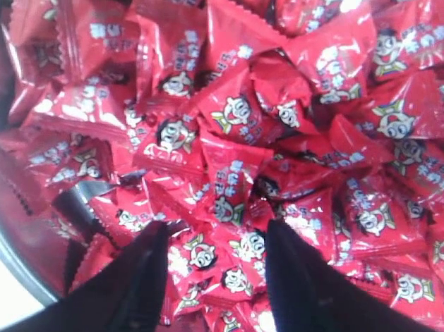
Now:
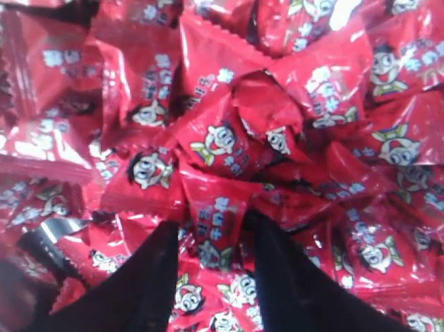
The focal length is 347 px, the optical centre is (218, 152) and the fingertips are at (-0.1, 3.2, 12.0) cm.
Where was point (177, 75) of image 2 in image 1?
[202, 50]
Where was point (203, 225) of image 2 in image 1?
[220, 183]
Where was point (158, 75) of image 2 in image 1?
[187, 48]
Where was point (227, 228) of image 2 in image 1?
[240, 186]
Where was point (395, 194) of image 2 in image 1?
[391, 166]
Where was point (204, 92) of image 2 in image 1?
[225, 67]
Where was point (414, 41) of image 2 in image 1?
[414, 25]
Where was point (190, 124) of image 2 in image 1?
[212, 95]
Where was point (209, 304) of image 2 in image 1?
[220, 261]
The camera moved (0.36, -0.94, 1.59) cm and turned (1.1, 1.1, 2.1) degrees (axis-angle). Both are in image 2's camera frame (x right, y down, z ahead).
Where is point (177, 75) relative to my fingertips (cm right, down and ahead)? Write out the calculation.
In image 1: (202, 50)
Lens distortion: small
Without the rotation = (202, 50) rotated by (-1.1, -1.1, -2.1) degrees = (192, 58)
Disparity in y = 58 - 75 = -17 px
Pixels from centre = 58 - 152 = -94 px
Depth = (focal length * move down - pixels from centre * move ahead) / disparity = (347 * (-0.94) - (-94) * 1.59) / (-17) = (-326.18 - (-149.46)) / (-17) = -176.72 / (-17) = 10.4 cm
Right of the camera = (x - centre x) * depth / focal length = (177 - 218) * 10.4 / 347 = -1.2 cm
Down from the camera = (y - centre y) * depth / focal length = (75 - 152) * 10.4 / 347 = -2.3 cm
From the fingertips = (right, down, depth) - fingertips = (-1.2, -2.3, 10.4) - (-0.1, 3.2, 12.0) = (-1.1, -5.5, -1.6) cm
Would the fingertips close on that exact spot? no
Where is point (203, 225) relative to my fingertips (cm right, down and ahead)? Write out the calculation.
In image 1: (220, 183)
Lens distortion: small
Without the rotation = (220, 183) rotated by (-1.1, -1.1, -2.1) degrees = (215, 190)
Disparity in y = 190 - 225 = -35 px
Pixels from centre = 190 - 152 = 38 px
Depth = (focal length * move down - pixels from centre * move ahead) / disparity = (347 * (-0.94) - 38 * 1.59) / (-35) = (-326.18 - 60.42) / (-35) = -386.6 / (-35) = 11.0 cm
Right of the camera = (x - centre x) * depth / focal length = (203 - 218) * 11.0 / 347 = -0.5 cm
Down from the camera = (y - centre y) * depth / focal length = (225 - 152) * 11.0 / 347 = 2.3 cm
From the fingertips = (right, down, depth) - fingertips = (-0.5, 2.3, 11.0) - (-0.1, 3.2, 12.0) = (-0.4, -0.9, -1.0) cm
Would the fingertips close on that exact spot? maybe
